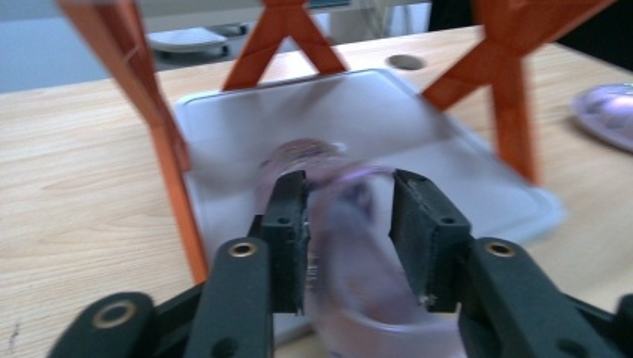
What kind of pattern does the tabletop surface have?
The tabletop has a light wood-grain pattern.
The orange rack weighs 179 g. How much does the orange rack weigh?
The orange rack weighs 179 g.
Would you say the surface at (129,212) or the lilac sandal near (350,246) is farther from the camera? Format: JSON
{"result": "surface at (129,212)"}
Give an estimate of the distance between the lilac sandal near (350,246) and the surface at (18,54). In cm, please. Format: JSON
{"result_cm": 149.7}
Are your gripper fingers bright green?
No, my gripper fingers are black.
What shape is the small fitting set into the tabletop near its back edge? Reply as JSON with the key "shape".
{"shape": "round"}
